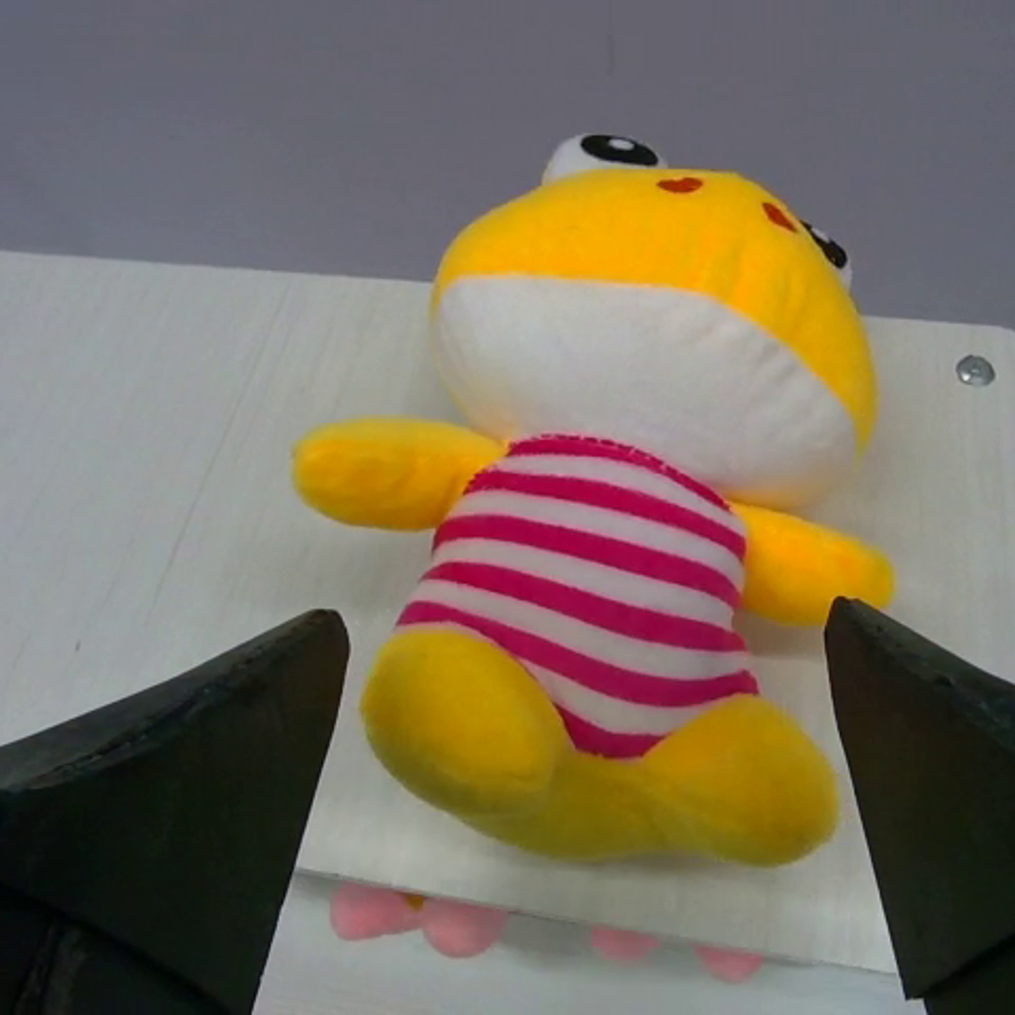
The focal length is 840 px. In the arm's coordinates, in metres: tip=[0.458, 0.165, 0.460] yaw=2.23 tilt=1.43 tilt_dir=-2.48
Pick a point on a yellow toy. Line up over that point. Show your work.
Yellow toy: at (648, 339)
Where the gripper would land: (591, 653)
Error right in the picture ≈ 0.014 m
Error up in the picture ≈ 0.067 m
Picture right, in the arm's axes = (cos(yaw), sin(yaw)) = (cos(2.23), sin(2.23)) = (-0.612, 0.790)
Picture up, in the arm's axes = (-sin(yaw), cos(yaw)) = (-0.790, -0.612)
Move = error right × picture right + error up × picture up = 0.014 × (-0.612, 0.790) + 0.067 × (-0.790, -0.612) = (-0.061, -0.030) m
Goal = tip + move = (0.458, 0.165) + (-0.061, -0.030) = (0.397, 0.135) m
Length of the move = √((-0.061)² + (-0.030)²) = 0.068 m
Already lined up (within 0.02 m)? 0.068 ≥ 0.02, so no
